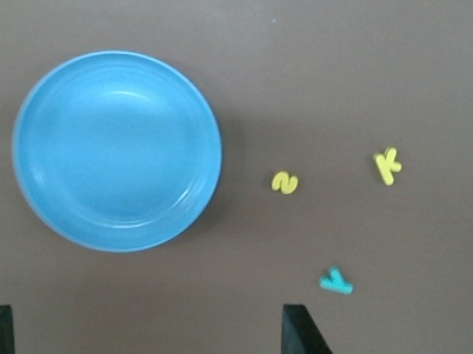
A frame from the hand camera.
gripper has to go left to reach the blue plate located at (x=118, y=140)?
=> yes
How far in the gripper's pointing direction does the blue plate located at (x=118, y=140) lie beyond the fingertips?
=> 29.2 centimeters
